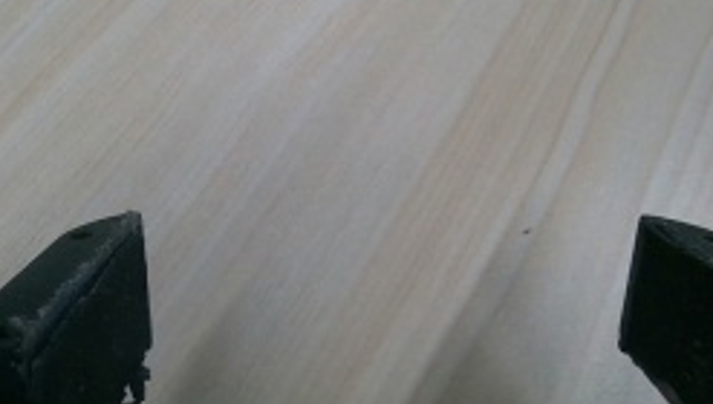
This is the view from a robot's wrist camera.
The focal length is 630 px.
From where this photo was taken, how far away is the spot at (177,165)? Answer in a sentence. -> The depth is 13.5 cm.
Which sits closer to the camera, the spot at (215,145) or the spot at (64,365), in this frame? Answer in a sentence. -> It looks like the spot at (64,365) is nearer.
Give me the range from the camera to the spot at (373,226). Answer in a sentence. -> That's 13.4 cm.
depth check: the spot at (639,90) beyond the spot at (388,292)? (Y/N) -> Y
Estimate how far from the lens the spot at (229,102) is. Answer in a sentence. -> It's about 14.3 cm away.
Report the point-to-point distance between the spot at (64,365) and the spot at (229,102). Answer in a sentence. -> It's about 8.6 cm.
